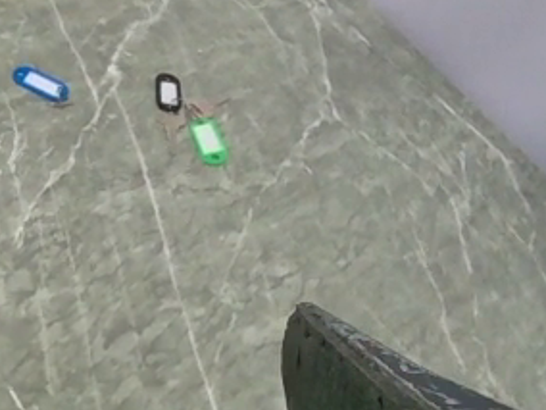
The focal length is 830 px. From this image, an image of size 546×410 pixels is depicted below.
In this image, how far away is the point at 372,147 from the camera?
2.612 feet

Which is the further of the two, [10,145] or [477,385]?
[477,385]

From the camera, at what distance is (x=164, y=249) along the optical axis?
0.608m

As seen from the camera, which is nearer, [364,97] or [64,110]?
[64,110]

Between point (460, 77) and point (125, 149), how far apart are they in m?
0.423

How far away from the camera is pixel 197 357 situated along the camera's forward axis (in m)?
0.562

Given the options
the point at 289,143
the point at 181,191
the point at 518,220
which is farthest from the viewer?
the point at 518,220

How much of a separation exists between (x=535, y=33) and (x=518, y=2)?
35 mm

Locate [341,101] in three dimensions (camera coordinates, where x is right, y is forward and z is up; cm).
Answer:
(5.9, 82.4, 9.8)

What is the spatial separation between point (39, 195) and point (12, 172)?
0.027 meters

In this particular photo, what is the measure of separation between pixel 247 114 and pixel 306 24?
0.182 m

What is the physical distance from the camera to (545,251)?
0.810 metres

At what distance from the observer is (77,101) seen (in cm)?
66.5

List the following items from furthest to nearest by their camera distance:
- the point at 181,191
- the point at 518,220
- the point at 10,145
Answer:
the point at 518,220 > the point at 181,191 > the point at 10,145

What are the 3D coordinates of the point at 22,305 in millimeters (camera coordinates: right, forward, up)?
(-163, 522, -66)

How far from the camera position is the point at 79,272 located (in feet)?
1.838

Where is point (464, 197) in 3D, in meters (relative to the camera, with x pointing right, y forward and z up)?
(0.166, 0.811, 0.006)

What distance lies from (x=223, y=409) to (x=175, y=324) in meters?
0.066

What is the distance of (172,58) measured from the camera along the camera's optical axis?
75.3 centimetres

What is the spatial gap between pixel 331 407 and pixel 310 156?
62.8cm

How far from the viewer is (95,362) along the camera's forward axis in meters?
0.523

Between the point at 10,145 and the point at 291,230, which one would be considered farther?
the point at 291,230

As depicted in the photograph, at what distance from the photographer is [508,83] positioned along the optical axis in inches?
36.59
